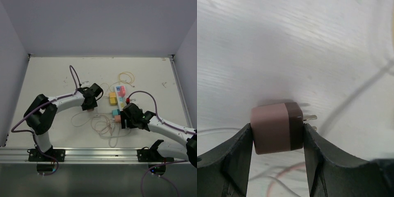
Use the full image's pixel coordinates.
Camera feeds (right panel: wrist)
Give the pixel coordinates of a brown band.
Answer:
[276, 128]

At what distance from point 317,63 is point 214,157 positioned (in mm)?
115

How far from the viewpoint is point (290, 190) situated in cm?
20.2

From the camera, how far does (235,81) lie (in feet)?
0.481

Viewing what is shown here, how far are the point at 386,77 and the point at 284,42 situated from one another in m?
0.110

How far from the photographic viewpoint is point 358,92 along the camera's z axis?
168 mm

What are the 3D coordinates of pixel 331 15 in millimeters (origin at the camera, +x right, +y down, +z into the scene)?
(31, -72, 139)

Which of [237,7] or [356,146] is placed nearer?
[237,7]

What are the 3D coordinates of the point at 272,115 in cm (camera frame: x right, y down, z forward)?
(-1.9, 1.4, 13.3)

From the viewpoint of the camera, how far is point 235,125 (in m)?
0.162

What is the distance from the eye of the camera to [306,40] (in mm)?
143

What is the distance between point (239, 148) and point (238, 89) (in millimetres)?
69

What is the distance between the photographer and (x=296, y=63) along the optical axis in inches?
5.87

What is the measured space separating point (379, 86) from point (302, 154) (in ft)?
0.370

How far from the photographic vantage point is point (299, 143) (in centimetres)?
14.2

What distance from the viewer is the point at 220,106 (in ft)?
0.502

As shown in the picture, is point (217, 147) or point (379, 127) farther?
point (379, 127)

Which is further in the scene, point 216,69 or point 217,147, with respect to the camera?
point 216,69
